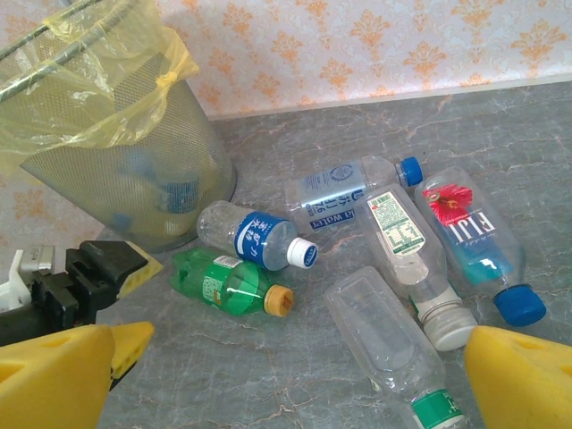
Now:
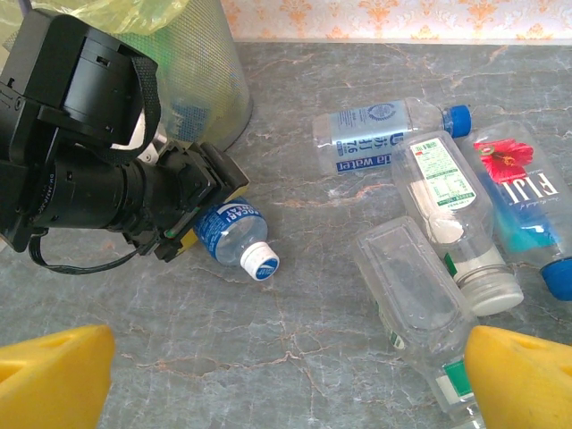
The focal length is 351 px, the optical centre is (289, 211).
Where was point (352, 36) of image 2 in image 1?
[319, 101]
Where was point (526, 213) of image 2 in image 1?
[470, 250]
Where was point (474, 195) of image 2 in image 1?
[423, 240]
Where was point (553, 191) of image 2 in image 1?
[491, 228]
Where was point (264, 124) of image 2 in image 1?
[247, 192]
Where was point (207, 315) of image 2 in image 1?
[208, 379]
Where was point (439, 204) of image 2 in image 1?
[394, 252]
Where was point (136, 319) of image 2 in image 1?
[144, 390]
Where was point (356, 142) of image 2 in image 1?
[322, 203]
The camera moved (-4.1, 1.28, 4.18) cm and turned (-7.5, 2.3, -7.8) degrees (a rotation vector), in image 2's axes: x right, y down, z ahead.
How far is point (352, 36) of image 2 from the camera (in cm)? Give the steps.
Match in image 1: (319, 101)
Lens distortion: small
Without the rotation = (319, 101) rotated by (7.5, -2.3, 7.8) degrees = (325, 53)
Parallax in x = 325 − 352 = -27 px
Pixels from centre = 325 − 289 = 36 px
Depth = (focal length × move right − pixels from centre × move ahead) ÷ parallax = (351 × (-4.1) − 36 × 4.18) ÷ (-27) = (-1439.1 − 150.48) ÷ (-27) = -1589.58 ÷ (-27) = 58.9 cm
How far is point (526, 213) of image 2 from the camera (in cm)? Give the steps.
Match in image 1: (470, 250)
Lens distortion: small
Without the rotation = (470, 250) rotated by (7.5, -2.3, 7.8) degrees = (447, 226)
Parallax in x = 447 − 526 = -79 px
Pixels from centre = 447 − 289 = 158 px
Depth = (focal length × move right − pixels from centre × move ahead) ÷ parallax = (351 × (-4.1) − 158 × 4.18) ÷ (-79) = (-1439.1 − 660.44) ÷ (-79) = -2099.54 ÷ (-79) = 26.6 cm
